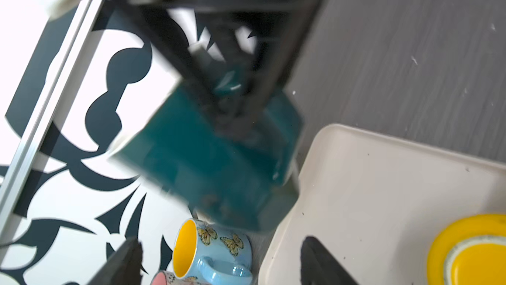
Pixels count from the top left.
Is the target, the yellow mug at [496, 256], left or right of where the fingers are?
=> It's right for the yellow mug at [496, 256].
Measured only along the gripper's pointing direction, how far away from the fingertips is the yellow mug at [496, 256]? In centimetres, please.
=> 2.8 cm more.
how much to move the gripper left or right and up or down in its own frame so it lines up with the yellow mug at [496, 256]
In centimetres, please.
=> It's 15.8 cm to the right and 4.4 cm down in the gripper's frame.
